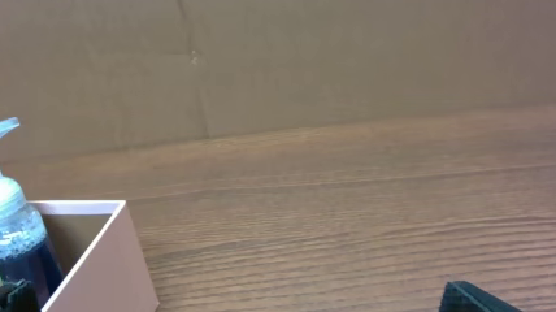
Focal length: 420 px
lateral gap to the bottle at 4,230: 154 mm left
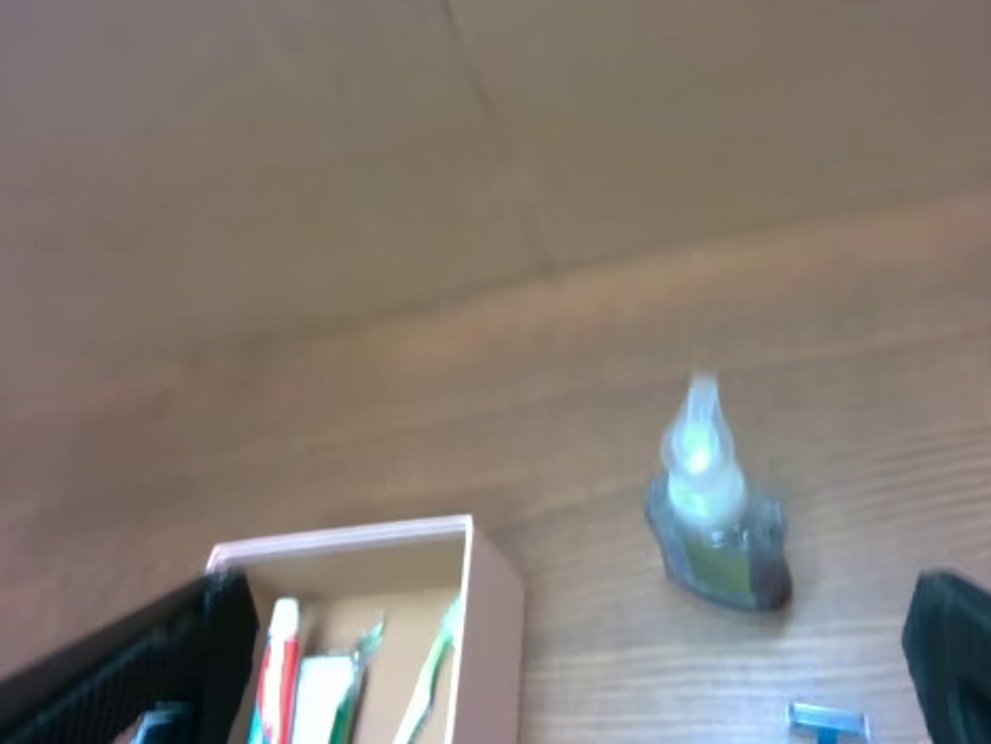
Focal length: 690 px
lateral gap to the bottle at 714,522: 74 mm right
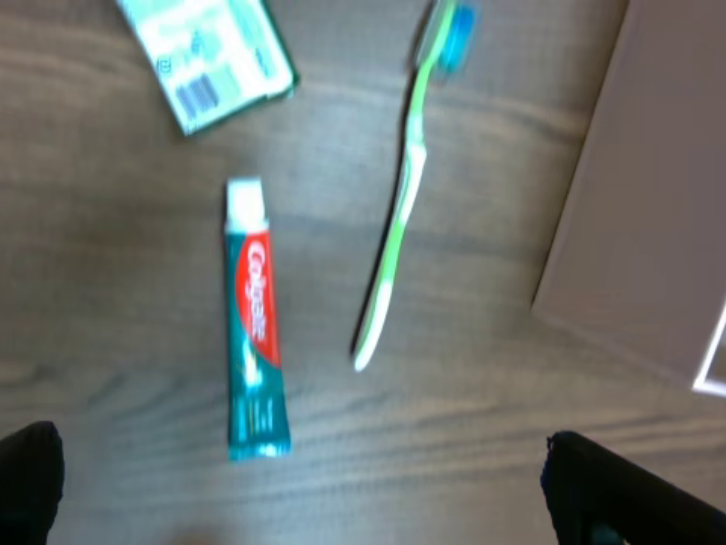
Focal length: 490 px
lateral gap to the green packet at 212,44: 39 mm left
